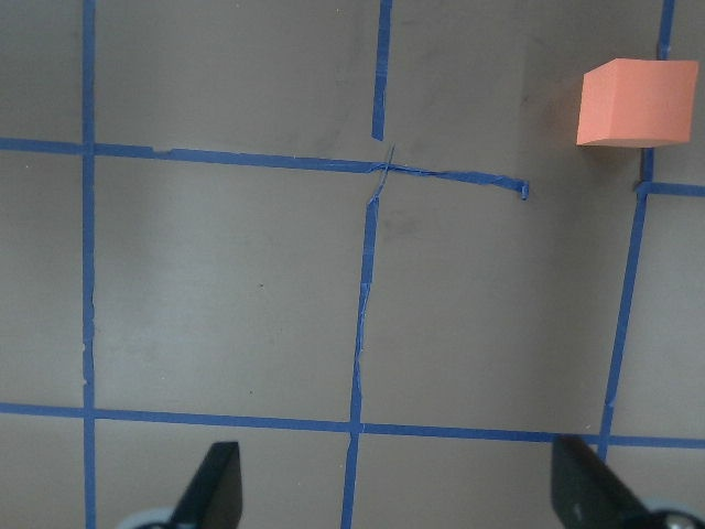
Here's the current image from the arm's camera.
Input: teleop check: sideways distance from claw to the orange block at <637, 101>?
Options: right 196 millimeters | left 196 millimeters
Output: right 196 millimeters
Input: How far forward must the end effector still travel before its fingertips come level with the orange block at <637, 101>?
Options: 414 millimeters | 237 millimeters | 721 millimeters | 136 millimeters
Output: 237 millimeters
Input: Homework: in the wrist camera image, how far above or below the gripper axis is the orange block at <637, 101>?
Options: up 156 millimeters | down 156 millimeters
Output: up 156 millimeters
